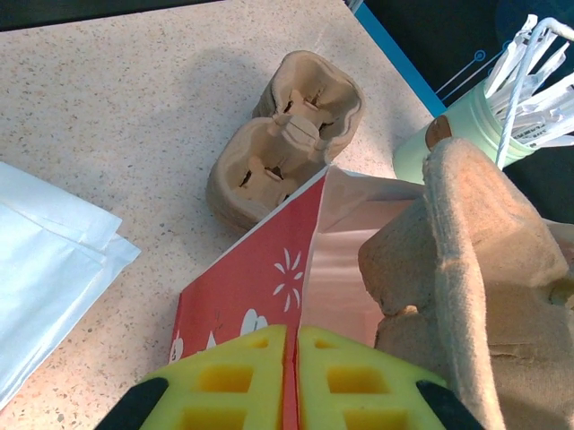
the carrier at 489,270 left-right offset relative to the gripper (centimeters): right: 7.8
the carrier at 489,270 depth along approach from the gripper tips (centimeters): 4.7
